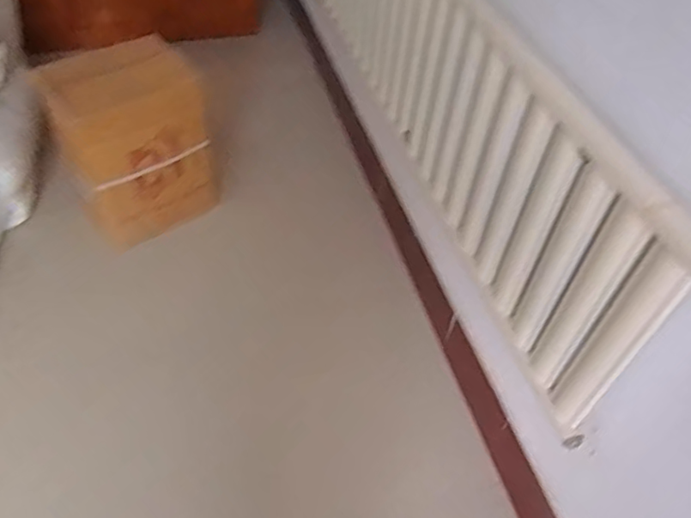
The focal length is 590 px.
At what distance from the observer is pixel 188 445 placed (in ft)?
5.764

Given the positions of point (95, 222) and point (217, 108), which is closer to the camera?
point (95, 222)

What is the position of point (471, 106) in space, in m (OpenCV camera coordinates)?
(0.274, -0.331, 1.241)

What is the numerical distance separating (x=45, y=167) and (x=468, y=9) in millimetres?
1457

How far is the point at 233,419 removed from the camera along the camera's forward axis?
1835 millimetres

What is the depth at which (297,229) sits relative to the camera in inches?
91.85

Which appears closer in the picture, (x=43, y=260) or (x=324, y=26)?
(x=43, y=260)

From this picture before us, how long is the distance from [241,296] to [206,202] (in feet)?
1.297

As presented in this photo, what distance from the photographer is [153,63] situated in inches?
64.02

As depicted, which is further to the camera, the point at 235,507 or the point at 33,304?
the point at 33,304

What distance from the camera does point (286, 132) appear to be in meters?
2.410

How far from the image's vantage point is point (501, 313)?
49.66 inches

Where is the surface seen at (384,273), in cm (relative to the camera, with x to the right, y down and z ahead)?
(15.3, 5.0, 224.1)

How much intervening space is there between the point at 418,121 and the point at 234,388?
3.345 feet

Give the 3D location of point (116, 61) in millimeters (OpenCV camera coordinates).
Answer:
(-635, -552, 1613)

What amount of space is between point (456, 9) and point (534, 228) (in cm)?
52.2

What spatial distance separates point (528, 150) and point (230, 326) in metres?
1.354

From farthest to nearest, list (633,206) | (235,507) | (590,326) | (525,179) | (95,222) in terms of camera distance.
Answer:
(95,222) → (235,507) → (525,179) → (590,326) → (633,206)

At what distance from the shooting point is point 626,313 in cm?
88.4

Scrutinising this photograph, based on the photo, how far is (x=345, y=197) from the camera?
2376 mm

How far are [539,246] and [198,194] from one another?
1243mm

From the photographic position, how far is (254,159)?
2376mm

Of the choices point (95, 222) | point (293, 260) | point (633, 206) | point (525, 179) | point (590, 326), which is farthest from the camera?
point (293, 260)
